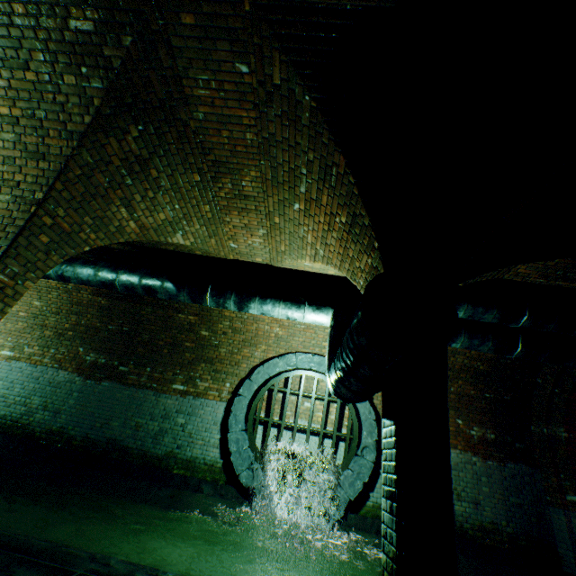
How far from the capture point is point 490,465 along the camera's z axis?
6570 mm

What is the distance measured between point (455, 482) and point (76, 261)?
9.71 m

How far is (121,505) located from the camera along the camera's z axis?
541cm

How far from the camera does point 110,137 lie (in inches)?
139

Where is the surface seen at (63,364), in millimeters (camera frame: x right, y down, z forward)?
(-6058, 2076, 7770)

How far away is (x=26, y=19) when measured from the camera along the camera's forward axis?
2.92 meters

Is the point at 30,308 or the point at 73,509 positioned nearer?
the point at 73,509

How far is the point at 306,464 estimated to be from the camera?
255 inches

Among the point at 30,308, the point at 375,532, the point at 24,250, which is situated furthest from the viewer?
the point at 30,308

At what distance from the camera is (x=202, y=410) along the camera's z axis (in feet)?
23.6

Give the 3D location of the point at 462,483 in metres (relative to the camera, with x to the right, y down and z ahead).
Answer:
(3.88, 4.36, 6.41)

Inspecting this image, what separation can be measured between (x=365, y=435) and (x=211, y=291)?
478 cm

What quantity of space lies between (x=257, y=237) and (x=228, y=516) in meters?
5.50

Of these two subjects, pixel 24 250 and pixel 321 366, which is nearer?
pixel 24 250

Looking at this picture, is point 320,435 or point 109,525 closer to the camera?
point 109,525

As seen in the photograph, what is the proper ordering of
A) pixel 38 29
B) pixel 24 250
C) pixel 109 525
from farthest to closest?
pixel 109 525 → pixel 24 250 → pixel 38 29

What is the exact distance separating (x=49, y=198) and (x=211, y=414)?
5.65 m

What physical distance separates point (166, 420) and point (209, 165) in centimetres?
612

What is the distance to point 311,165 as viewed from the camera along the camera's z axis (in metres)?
3.52

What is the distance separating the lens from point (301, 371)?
273 inches

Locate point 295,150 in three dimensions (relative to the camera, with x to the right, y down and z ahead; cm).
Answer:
(9, -168, 352)

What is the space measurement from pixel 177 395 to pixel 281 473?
124 inches

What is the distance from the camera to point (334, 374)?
337cm
